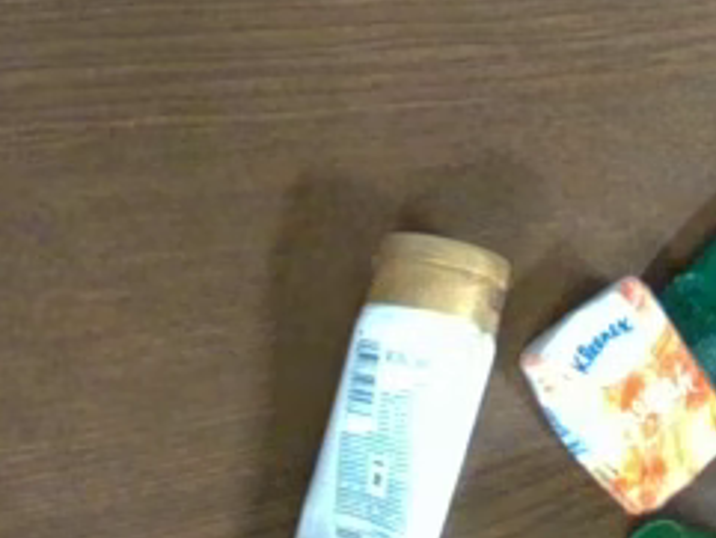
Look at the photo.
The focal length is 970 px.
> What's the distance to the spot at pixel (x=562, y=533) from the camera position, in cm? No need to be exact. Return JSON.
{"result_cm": 36}
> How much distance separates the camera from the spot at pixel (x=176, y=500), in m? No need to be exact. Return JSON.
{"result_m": 0.34}
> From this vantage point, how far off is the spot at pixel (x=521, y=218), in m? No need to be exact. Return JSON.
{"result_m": 0.38}
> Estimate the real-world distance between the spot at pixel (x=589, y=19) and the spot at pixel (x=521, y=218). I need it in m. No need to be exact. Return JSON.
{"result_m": 0.09}
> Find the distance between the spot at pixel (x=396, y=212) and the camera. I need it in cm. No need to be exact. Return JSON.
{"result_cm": 37}
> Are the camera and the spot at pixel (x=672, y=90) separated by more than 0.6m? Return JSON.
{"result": false}
